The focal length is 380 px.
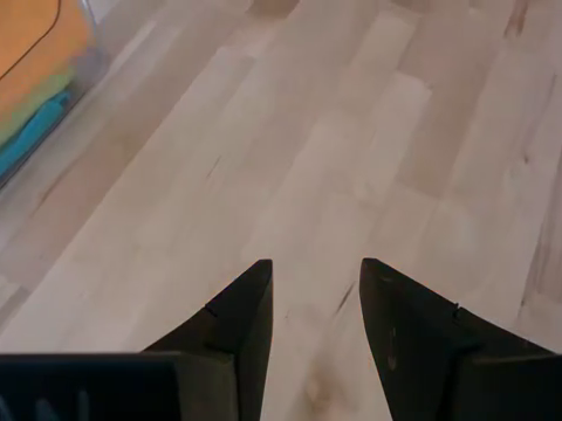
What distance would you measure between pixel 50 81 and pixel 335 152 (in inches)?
10.87

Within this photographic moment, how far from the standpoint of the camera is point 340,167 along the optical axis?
372 millimetres

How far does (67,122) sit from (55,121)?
11 mm

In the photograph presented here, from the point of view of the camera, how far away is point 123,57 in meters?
0.418

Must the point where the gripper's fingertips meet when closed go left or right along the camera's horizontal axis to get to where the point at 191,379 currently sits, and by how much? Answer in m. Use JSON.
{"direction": "left", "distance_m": 0.018}

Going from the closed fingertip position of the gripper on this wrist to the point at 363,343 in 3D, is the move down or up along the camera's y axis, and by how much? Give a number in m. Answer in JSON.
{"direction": "down", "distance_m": 0.088}

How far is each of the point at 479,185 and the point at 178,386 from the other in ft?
1.287

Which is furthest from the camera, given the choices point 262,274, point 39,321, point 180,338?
point 39,321

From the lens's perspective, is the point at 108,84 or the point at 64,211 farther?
the point at 108,84

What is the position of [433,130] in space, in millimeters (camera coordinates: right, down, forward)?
(158, -83, 393)

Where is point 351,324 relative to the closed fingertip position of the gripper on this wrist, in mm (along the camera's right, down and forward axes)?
(50, 75, 205)

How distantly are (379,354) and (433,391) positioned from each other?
0.024 m

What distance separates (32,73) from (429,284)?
391mm

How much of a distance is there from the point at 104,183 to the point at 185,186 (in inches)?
3.04

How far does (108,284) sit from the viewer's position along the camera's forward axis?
0.321 m

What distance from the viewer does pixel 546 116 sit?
40.5 cm

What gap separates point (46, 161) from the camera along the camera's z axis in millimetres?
365

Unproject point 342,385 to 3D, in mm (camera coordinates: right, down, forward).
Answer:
(48, 137, 296)

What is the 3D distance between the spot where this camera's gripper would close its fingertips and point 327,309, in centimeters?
22.0

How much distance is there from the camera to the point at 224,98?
40.0 cm

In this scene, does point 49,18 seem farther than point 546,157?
No

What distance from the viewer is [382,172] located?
371 millimetres

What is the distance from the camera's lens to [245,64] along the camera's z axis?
42.0 cm

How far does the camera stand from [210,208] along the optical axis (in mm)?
351

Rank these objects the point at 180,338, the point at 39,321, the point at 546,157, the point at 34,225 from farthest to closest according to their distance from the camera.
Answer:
the point at 546,157
the point at 34,225
the point at 39,321
the point at 180,338

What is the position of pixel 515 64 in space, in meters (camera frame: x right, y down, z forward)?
(0.267, -0.166, 0.432)
